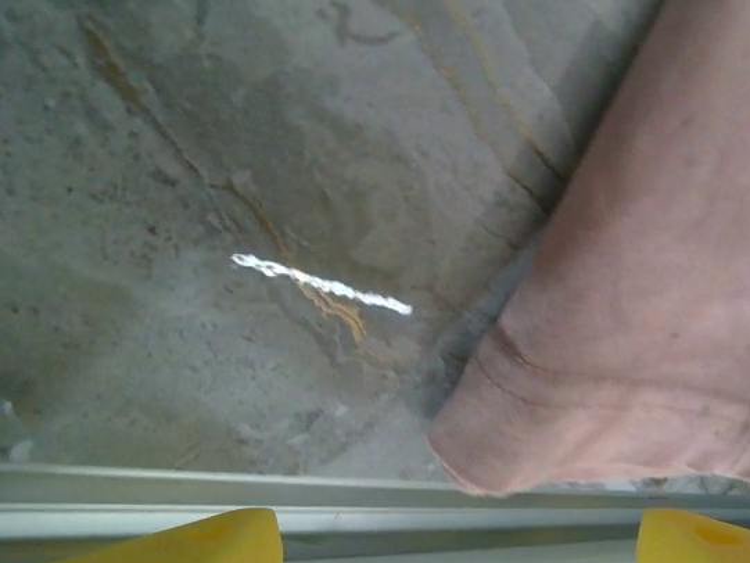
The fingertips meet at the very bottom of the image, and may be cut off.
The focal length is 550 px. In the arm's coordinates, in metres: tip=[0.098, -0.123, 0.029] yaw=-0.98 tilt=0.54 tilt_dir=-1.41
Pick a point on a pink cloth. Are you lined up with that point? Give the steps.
Pink cloth: pixel (691, 329)
Going straight down, the gripper lands at: (398, 438)
Error right in the image ≈ 0.068 m
Error up in the image ≈ 0.010 m
Image right, in the arm's axes = (cos(yaw), sin(yaw)) = (cos(-0.98), sin(-0.98)) = (0.557, -0.830)
Image up, in the arm's axes = (-sin(yaw), cos(yaw)) = (0.830, 0.557)
Move = error right × image right + error up × image up = 0.068 × (0.557, -0.830) + 0.010 × (0.830, 0.557) = (0.046, -0.051) m
Target = tip + move = (0.098, -0.123) + (0.046, -0.051) = (0.144, -0.174) m
Distance to move = √(0.046² + (-0.051)²) = 0.069 m
Lined up (within 0.02 m)? 0.069 ≥ 0.02, so no
